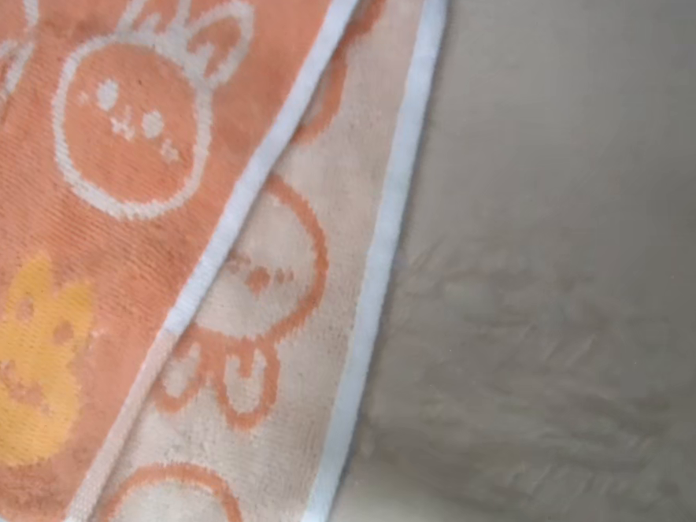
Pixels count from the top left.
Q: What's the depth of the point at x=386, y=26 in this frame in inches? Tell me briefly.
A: 6.0 in or so.
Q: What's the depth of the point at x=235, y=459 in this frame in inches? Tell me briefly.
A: 5.6 in or so.
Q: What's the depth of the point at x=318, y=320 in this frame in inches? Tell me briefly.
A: 5.7 in or so.
